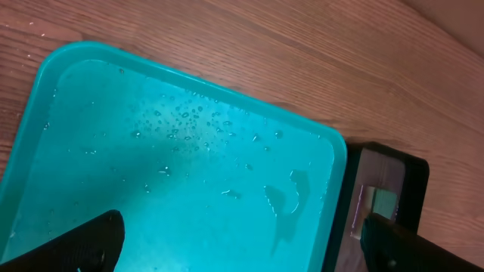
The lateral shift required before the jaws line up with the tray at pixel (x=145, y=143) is 4 in left.
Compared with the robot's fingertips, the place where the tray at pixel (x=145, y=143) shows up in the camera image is higher.
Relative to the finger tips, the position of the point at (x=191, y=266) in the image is lower.
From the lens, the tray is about 11 in away.
